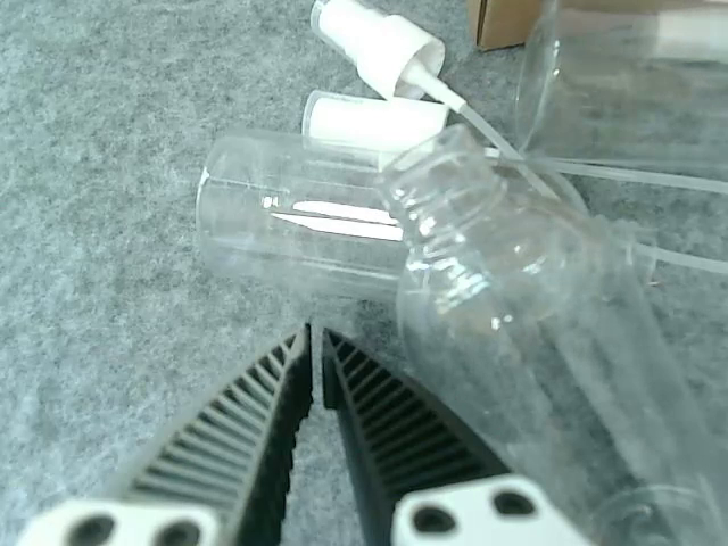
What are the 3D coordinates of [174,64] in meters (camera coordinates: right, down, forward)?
(-0.068, -0.077, 0.186)

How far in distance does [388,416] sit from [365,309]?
0.06m

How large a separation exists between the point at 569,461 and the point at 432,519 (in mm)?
74

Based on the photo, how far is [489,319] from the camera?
0.401 ft

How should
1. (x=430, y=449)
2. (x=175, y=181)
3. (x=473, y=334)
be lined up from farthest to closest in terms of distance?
(x=175, y=181) > (x=473, y=334) > (x=430, y=449)

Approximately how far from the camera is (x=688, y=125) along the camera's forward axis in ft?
0.49

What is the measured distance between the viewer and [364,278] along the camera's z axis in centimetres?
15.5

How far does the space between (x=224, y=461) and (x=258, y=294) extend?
0.273ft

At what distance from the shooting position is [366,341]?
0.520 feet

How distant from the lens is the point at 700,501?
12.7cm

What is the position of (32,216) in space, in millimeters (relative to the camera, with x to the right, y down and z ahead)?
(-115, -21, 180)

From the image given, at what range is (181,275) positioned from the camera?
6.50 inches

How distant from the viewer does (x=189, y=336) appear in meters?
0.16

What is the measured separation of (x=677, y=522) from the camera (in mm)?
126

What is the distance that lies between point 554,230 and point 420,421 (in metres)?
0.06

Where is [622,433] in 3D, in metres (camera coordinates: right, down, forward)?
(0.067, 0.040, 0.132)

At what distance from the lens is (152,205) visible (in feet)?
0.56

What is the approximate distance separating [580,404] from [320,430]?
72mm

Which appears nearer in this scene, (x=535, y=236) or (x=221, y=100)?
(x=535, y=236)

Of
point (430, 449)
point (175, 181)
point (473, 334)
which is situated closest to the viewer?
point (430, 449)

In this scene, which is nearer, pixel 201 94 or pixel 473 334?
pixel 473 334

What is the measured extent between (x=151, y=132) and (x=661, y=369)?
0.18 meters
